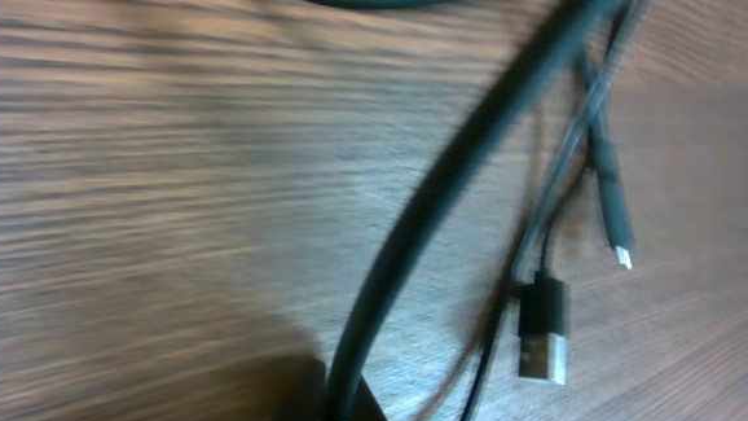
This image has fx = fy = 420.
Operator: How much is the width of the plug located at x=542, y=319, in millimeters?
Robot: 14 millimetres
Operator: Checking: how far is the plug located at x=542, y=319 from my camera right now?
[a] 129 millimetres
[b] 239 millimetres
Robot: [a] 129 millimetres
Operator: How big is the plug located at x=542, y=319 along its longest side?
[a] 34 millimetres
[b] 144 millimetres
[c] 70 millimetres
Robot: [a] 34 millimetres
